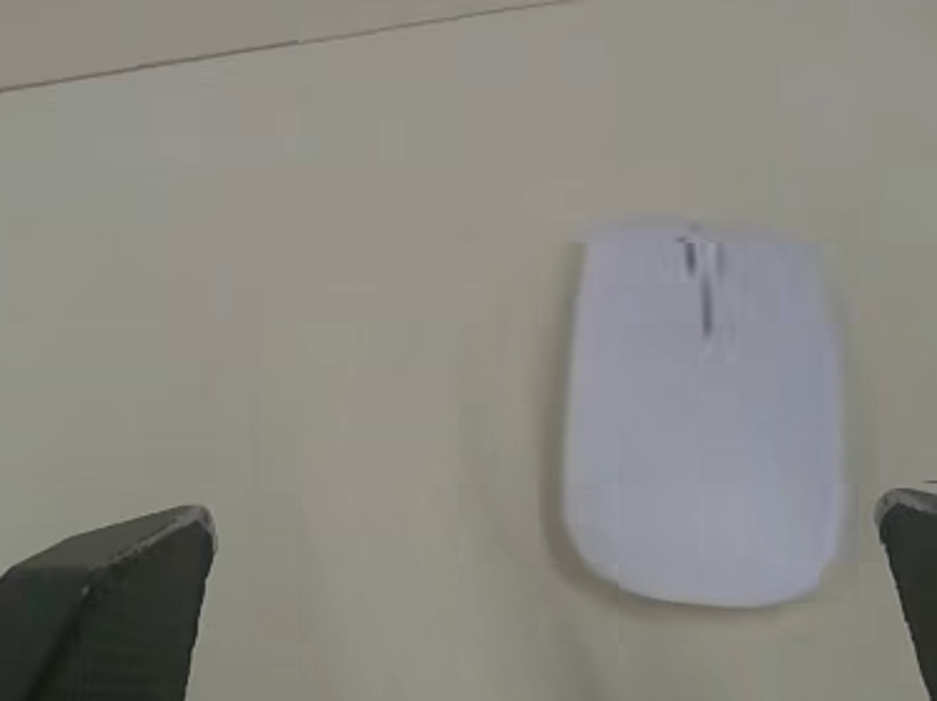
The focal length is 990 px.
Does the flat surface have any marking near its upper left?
Yes, a thin brown line slants across it there.
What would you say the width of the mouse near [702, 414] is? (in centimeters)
5.6 centimeters or so.
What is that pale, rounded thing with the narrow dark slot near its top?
A computer mouse
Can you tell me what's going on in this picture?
A white computer mouse lies on a pale beige surface, with the dark tips of a gripper's fingers showing at the lower left and right edges.
